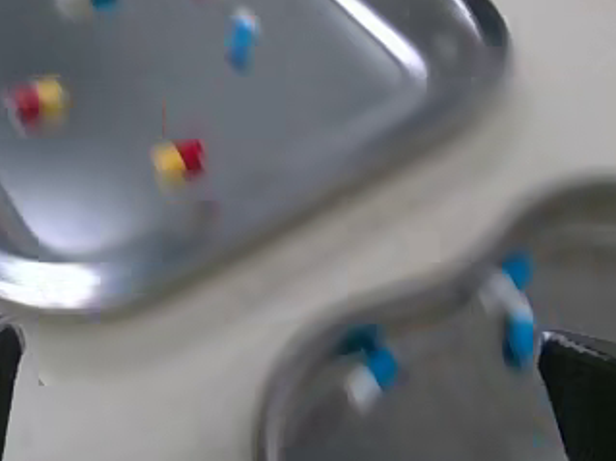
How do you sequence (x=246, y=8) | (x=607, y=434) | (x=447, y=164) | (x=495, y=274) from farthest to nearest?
(x=246, y=8) → (x=447, y=164) → (x=495, y=274) → (x=607, y=434)

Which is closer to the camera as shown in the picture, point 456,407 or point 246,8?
point 456,407

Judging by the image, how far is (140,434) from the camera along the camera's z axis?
192 mm

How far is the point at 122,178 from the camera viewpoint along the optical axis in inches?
9.64

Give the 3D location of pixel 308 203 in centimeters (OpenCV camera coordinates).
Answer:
(-0.1, -0.8, 23.1)

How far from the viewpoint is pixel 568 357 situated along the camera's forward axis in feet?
0.33

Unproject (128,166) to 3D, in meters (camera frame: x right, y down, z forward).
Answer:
(-0.061, -0.021, 0.248)

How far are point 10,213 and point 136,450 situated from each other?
0.09m

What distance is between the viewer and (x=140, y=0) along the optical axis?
29.8cm

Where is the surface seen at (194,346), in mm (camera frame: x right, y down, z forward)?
(-33, 33, 211)

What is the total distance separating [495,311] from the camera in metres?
0.23

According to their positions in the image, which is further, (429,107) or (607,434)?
(429,107)

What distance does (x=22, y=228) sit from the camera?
222mm

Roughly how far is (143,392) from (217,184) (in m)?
0.08

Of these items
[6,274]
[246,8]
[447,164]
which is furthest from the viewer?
[246,8]

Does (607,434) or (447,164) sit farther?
(447,164)

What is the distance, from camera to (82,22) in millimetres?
285

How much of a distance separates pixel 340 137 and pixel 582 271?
91 mm

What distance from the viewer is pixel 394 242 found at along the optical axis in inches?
9.62

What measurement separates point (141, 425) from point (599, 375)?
134mm

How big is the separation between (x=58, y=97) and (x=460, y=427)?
0.560 feet

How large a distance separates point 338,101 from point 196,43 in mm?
59

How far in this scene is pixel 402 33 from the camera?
11.75 inches
